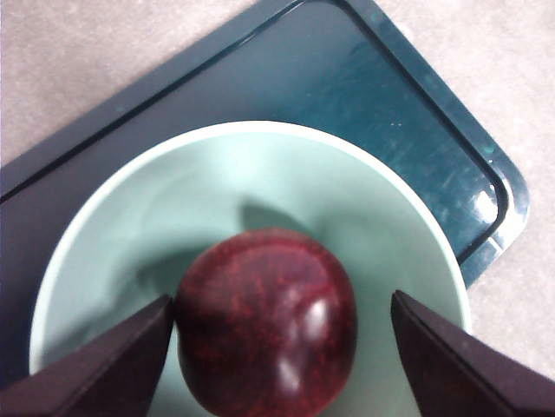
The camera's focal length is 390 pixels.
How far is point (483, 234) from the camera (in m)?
0.187
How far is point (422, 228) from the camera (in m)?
0.123
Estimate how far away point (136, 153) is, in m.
0.170
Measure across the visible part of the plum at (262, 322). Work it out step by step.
Actual size: about 5.2 cm
Endpoints: (176, 322), (356, 322)
Size in the image = 356 - 176 = 180 px
